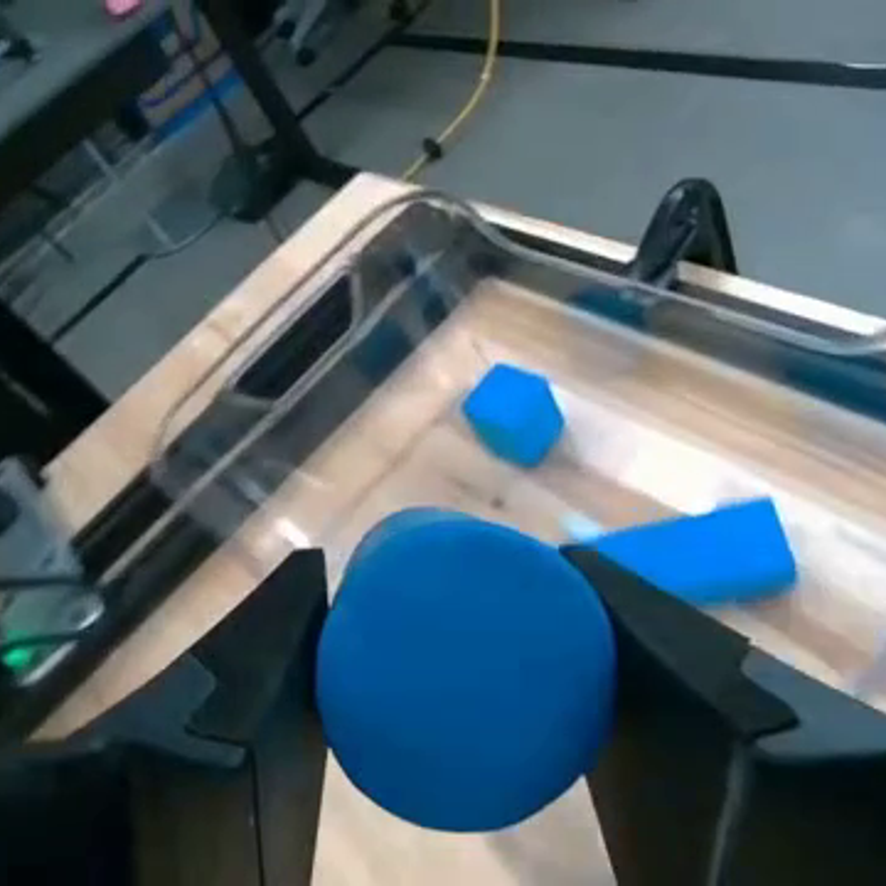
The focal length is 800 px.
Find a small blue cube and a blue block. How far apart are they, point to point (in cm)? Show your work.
Small blue cube: pixel (513, 407), depth ≈ 35.1 cm
Blue block: pixel (714, 557), depth ≈ 28.0 cm
Gap across the image ≈ 8.1 cm
Depth gap = 35.1 − 28.0 = 7.1 cm
Straight-line distance = √(gap across the image² + depth gap²) = √(8.1² + 7.1²) = 10.8 cm
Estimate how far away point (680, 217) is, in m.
0.37
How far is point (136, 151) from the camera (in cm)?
325.5
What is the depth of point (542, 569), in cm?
8.1
